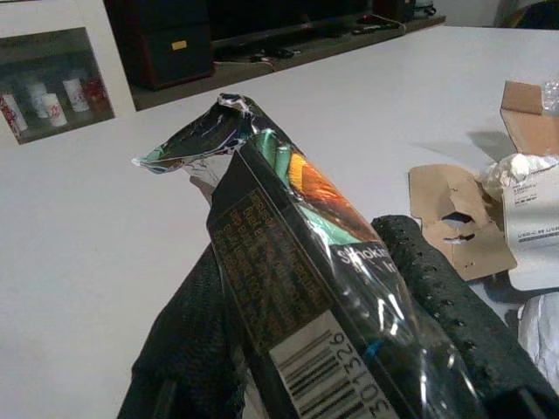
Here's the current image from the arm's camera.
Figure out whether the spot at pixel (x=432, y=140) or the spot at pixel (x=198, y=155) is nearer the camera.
spot at pixel (x=198, y=155)

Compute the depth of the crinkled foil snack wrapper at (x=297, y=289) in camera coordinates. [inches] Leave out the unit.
2.4

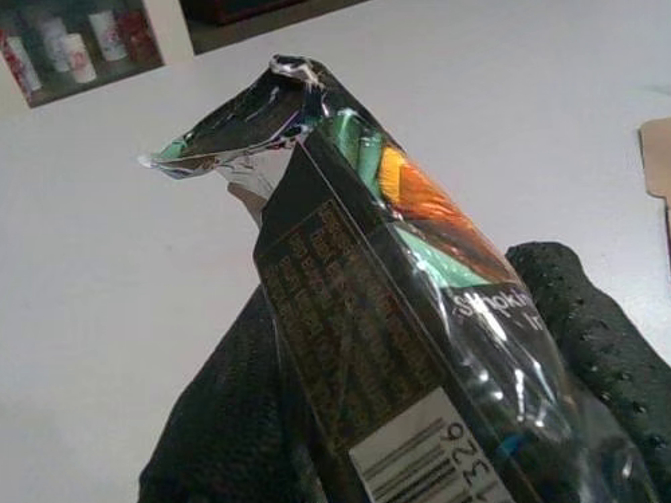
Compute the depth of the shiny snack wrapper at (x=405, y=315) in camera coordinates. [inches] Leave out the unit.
2.3

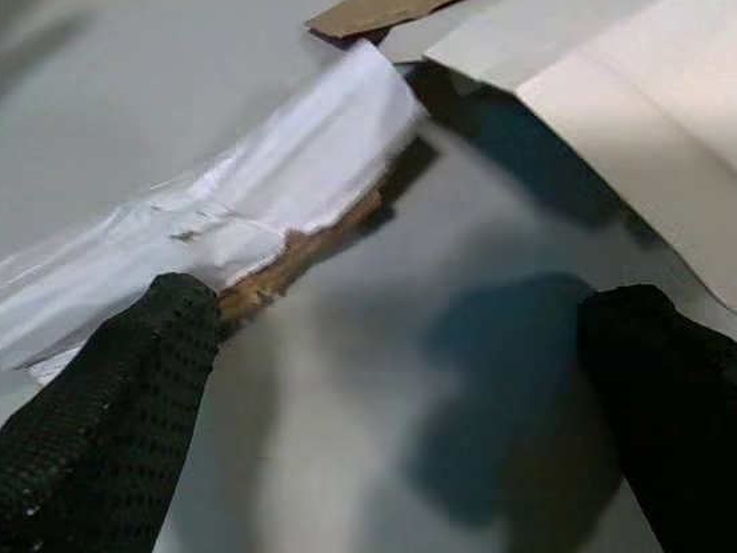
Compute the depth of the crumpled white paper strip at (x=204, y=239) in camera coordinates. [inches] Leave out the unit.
3.8

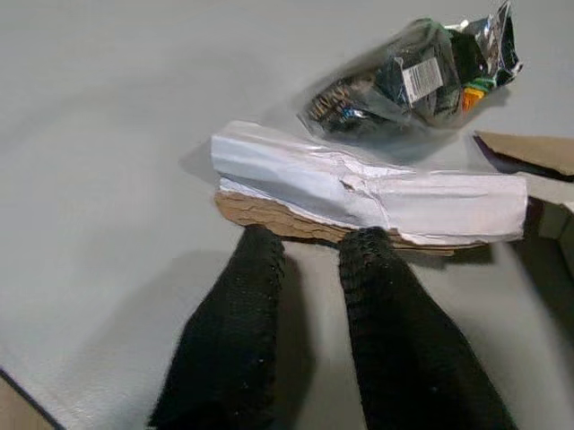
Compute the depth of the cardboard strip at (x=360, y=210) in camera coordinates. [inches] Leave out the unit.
4.5

